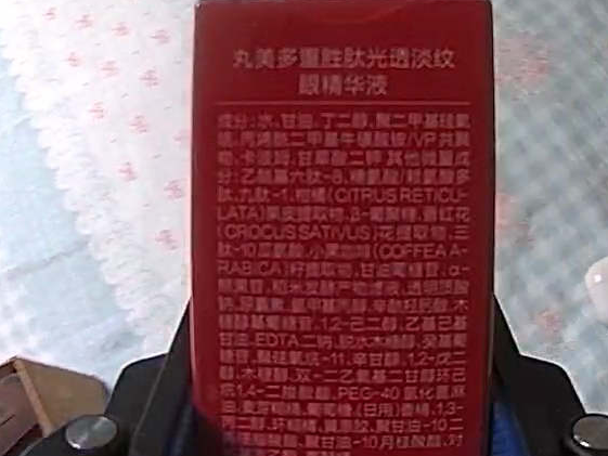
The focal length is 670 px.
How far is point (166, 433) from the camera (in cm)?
7.9
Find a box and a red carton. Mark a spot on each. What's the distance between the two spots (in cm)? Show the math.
Box: at (9, 402), depth ≈ 36.1 cm
Red carton: at (339, 118), depth ≈ 9.0 cm
Difference across the image ≈ 26.8 cm
Depth difference = 36.1 - 9.0 = 27.1 cm
Distance = √(difference across the image² + depth difference²) = √(26.8² + 27.1²) = 38.1 cm
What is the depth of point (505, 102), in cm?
44.8
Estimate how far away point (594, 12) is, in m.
0.461
